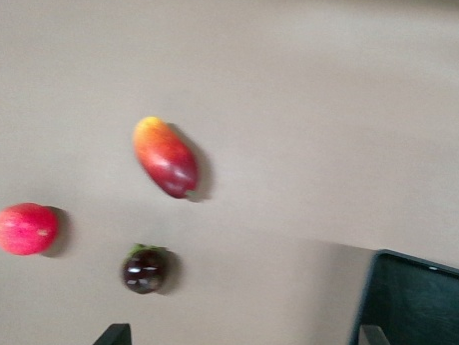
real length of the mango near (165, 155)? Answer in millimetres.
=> 117mm.
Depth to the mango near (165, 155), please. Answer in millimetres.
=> 490mm.
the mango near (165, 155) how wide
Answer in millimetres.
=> 63mm.
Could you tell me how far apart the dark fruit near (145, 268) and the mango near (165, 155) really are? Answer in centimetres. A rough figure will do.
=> 15cm.
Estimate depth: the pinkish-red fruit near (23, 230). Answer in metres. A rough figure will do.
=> 0.53m.
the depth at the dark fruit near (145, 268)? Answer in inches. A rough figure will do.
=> 20in.
